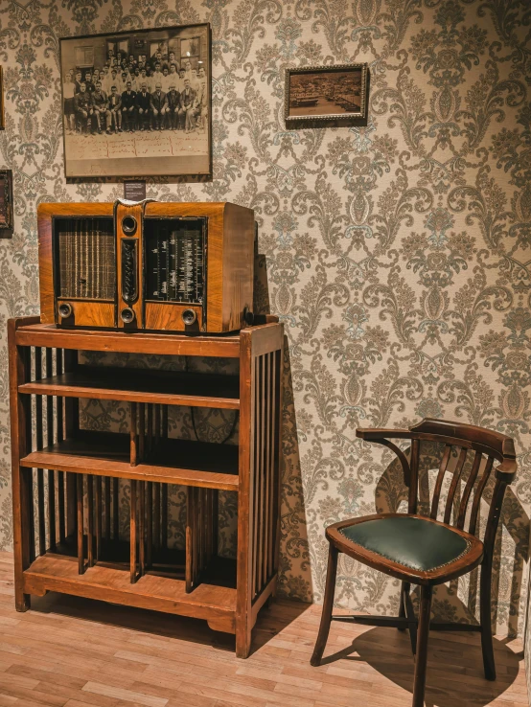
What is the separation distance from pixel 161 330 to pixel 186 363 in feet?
1.26

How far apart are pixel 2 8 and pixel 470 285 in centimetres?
210

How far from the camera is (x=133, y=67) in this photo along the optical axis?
2309 mm

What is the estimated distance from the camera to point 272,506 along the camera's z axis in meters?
2.23

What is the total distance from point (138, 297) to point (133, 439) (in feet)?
1.52

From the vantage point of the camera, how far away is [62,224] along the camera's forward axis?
207 centimetres

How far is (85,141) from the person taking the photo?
7.88ft

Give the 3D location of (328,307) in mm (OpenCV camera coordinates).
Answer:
(224, -166, 2217)

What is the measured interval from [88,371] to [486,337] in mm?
1497

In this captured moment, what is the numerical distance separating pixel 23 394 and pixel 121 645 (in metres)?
0.90

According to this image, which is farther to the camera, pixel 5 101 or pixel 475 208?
pixel 5 101

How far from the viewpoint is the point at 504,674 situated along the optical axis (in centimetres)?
193

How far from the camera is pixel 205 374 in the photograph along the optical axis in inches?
92.9

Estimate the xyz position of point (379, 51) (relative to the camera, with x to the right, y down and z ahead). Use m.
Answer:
(0.38, -1.01, 2.07)

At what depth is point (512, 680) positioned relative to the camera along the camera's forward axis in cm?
190

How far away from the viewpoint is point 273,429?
2.20 meters

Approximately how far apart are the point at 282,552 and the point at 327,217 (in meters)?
1.25

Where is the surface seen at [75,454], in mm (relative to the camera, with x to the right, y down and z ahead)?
(-668, 355, 2182)

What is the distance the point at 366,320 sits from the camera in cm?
218

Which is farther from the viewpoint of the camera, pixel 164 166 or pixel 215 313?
pixel 164 166

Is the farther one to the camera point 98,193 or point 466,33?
point 98,193
